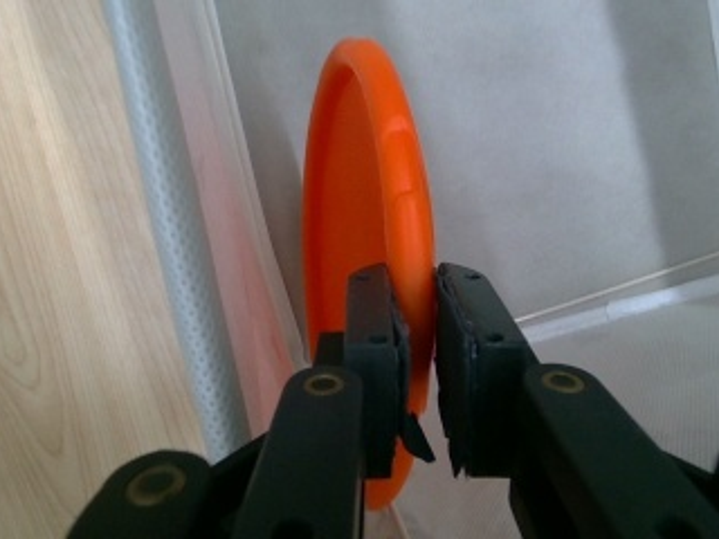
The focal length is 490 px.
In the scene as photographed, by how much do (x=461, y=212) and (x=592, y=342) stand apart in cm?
9.7

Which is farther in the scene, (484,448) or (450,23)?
(450,23)

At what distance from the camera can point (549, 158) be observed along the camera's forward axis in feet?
0.86

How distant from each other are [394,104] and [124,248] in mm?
185

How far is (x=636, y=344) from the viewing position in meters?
0.24

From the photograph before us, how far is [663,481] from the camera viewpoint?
0.05 m

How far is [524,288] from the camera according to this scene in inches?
10.61

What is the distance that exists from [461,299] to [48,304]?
23.5 cm

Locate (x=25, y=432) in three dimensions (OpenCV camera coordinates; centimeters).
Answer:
(-17.1, 8.4, 25.4)

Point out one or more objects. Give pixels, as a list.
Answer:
- orange plate [369,189]

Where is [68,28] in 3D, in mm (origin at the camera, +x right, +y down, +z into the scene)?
(-140, -116, 237)

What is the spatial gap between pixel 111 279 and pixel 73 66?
10.5cm

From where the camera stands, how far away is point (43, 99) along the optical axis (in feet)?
0.78

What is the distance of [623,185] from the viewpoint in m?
0.27

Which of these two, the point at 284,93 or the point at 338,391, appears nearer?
the point at 338,391

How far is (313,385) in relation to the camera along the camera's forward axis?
75mm

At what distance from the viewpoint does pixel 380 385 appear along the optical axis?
0.08m

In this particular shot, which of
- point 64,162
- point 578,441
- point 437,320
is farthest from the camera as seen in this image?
point 64,162
